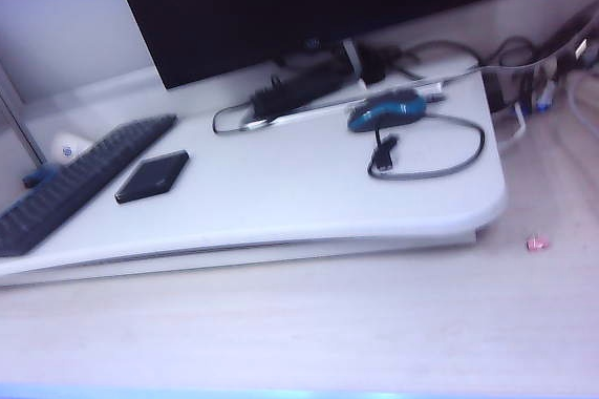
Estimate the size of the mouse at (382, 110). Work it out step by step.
Actual size ≈ 9.3 cm
Edge pixels: (348, 118), (425, 102)
Size in pixels = √((425 - 348)² + (118 - 102)²) = 79 px
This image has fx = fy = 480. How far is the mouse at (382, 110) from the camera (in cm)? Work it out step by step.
Depth = focal length × actual size / size in pixels = 480 × 9.3 / 79 = 56.5 cm
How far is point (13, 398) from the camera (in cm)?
51.8
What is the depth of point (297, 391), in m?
0.377
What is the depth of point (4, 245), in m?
0.620
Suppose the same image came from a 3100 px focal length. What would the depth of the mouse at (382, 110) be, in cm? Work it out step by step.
Depth = focal length × actual size / size in pixels = 3100 × 9.3 / 79 = 364.9 cm
